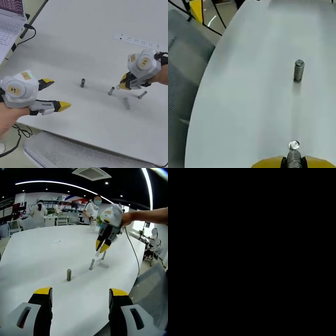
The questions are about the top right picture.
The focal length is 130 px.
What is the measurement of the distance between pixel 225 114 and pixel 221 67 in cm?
11.3

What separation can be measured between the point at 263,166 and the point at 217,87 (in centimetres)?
22.5

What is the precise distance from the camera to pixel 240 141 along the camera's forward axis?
8.74 inches

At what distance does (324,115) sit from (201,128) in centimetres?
24.2

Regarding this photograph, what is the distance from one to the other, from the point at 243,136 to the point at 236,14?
0.385m

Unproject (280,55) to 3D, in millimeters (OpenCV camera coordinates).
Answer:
(60, -63, 287)

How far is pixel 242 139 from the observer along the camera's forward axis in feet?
0.731

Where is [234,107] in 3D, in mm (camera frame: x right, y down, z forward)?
(-34, 44, 255)

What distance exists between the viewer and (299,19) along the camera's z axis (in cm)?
34.1

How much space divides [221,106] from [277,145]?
0.131 meters

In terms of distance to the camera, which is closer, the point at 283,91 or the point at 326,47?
the point at 283,91

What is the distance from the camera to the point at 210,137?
0.239 metres

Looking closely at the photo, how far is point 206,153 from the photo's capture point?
0.226 meters

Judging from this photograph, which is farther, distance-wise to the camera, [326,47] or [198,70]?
[198,70]

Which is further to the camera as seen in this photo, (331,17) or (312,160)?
(331,17)

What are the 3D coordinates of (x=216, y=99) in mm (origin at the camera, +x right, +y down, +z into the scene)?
(-75, 31, 273)

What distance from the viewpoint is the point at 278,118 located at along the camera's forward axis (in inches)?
8.81

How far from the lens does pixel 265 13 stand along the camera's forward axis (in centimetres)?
38.4

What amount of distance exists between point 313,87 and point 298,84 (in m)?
0.030

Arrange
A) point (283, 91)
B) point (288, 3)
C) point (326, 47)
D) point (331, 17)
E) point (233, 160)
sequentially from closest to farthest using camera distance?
point (233, 160) → point (283, 91) → point (326, 47) → point (331, 17) → point (288, 3)

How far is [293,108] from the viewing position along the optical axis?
226 mm

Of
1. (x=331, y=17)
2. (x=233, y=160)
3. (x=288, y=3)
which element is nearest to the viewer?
(x=233, y=160)

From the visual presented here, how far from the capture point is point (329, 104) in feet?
0.692
